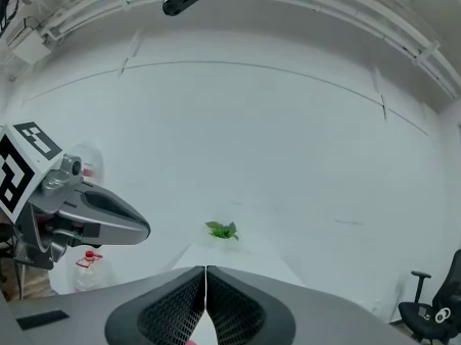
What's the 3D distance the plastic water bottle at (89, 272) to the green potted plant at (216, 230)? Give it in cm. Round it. 97
